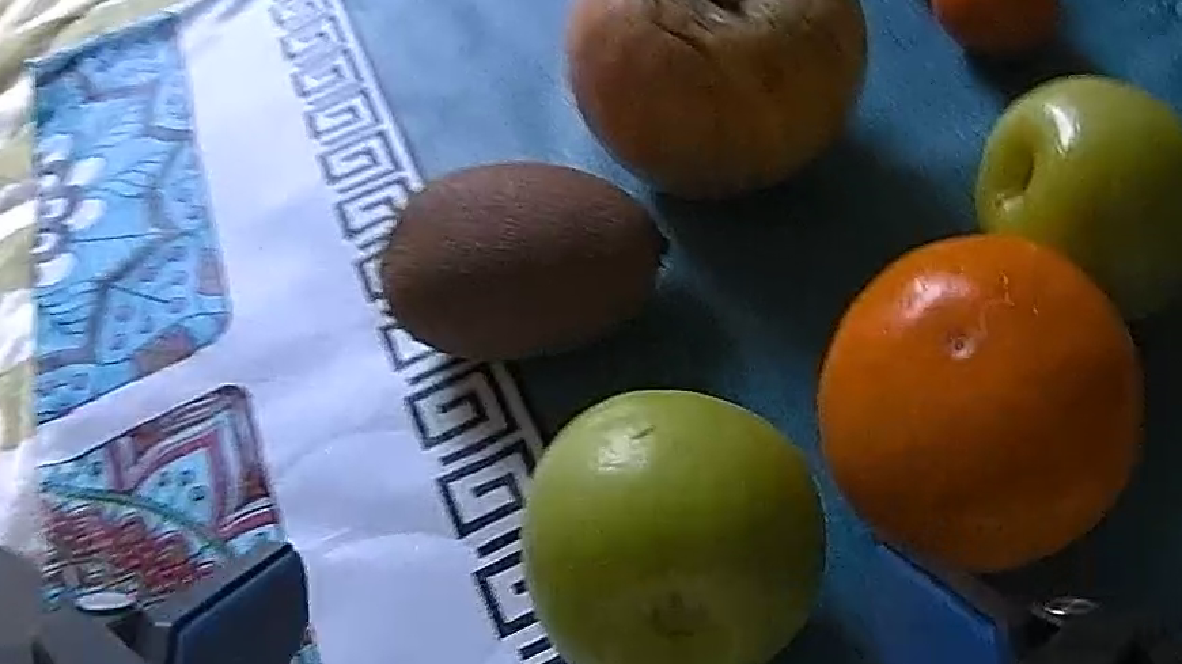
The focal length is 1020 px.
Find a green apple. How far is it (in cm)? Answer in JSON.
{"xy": [674, 546], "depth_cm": 15.2}
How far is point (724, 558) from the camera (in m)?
0.15
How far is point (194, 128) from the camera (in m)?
0.33
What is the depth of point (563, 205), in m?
0.22
